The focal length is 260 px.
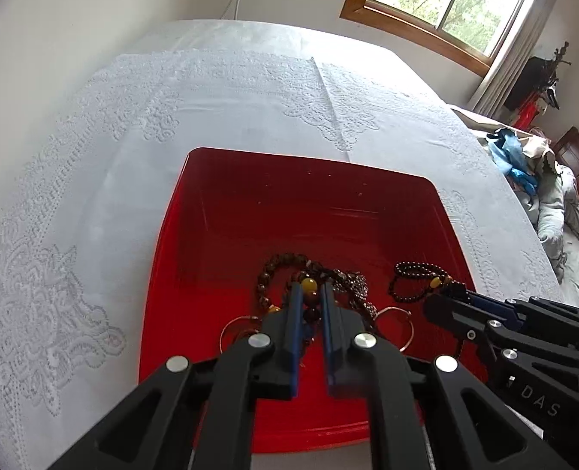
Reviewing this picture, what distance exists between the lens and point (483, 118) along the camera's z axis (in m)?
1.198

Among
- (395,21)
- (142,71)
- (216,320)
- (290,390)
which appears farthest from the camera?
(395,21)

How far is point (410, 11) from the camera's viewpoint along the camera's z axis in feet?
4.248

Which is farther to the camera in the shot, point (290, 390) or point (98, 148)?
point (98, 148)

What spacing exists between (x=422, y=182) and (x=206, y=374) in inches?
10.49

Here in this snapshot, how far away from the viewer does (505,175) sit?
3.133 feet

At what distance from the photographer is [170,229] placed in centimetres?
18.6

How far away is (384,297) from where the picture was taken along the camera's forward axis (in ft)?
0.800

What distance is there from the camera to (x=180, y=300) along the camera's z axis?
209mm

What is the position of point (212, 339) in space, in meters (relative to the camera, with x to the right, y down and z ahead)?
(-0.063, 0.085, 0.197)

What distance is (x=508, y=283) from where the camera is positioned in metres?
0.280

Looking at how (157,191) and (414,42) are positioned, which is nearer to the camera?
(157,191)

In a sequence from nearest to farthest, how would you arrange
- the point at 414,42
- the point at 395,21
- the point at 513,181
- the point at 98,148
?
the point at 98,148, the point at 513,181, the point at 395,21, the point at 414,42

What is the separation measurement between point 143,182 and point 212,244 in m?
0.121

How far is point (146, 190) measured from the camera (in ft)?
0.868

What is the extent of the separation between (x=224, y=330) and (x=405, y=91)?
0.707m

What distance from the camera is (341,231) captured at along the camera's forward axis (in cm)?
28.0

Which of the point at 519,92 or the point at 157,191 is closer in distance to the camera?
the point at 157,191

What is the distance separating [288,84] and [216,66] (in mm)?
168

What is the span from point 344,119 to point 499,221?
0.331 metres

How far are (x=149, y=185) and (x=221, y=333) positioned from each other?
0.185 m

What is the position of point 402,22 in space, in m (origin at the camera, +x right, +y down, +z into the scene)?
(0.778, -1.544, 1.316)

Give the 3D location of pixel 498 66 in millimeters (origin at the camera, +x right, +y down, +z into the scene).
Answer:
(1776, -1469, 1384)
